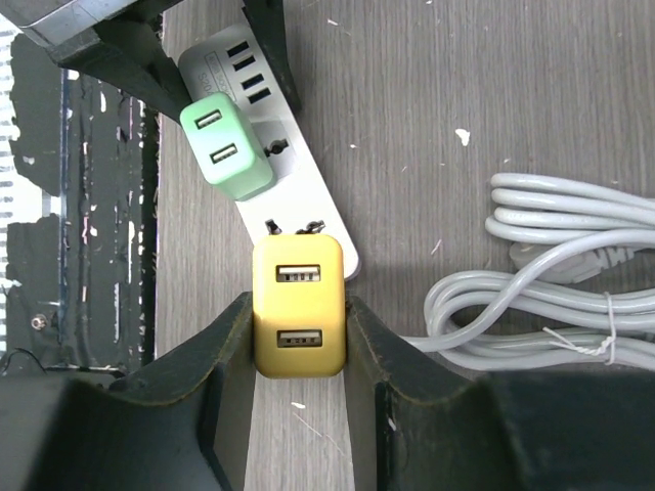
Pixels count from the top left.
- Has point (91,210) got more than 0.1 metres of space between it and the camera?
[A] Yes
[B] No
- A
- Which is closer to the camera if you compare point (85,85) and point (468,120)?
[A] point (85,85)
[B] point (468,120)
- B
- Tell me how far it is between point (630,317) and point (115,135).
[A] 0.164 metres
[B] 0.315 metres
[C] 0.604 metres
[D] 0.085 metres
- B
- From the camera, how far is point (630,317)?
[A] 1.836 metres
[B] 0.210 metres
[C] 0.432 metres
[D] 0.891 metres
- B
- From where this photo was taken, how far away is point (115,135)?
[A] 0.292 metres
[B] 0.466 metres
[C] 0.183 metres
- A
